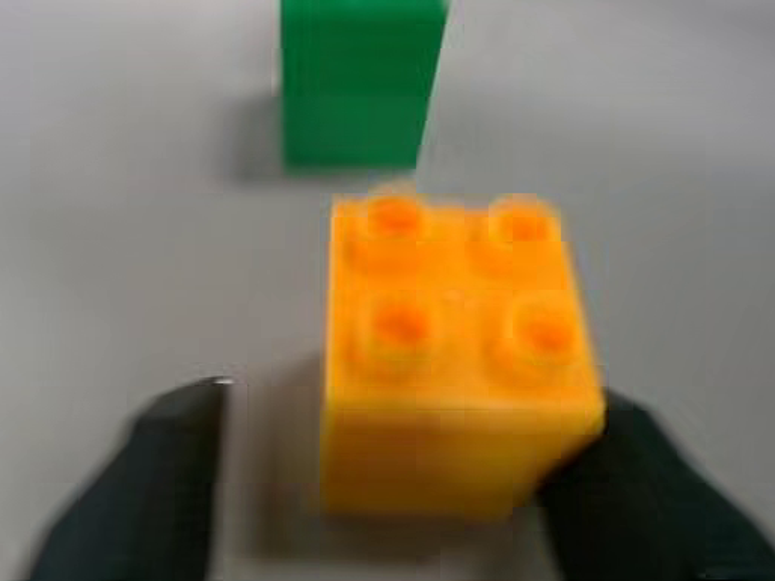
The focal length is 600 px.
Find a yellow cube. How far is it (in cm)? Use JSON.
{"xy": [456, 364], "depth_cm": 7.5}
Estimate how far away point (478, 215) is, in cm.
8.7
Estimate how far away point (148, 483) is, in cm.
6.8
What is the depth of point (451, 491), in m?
0.086
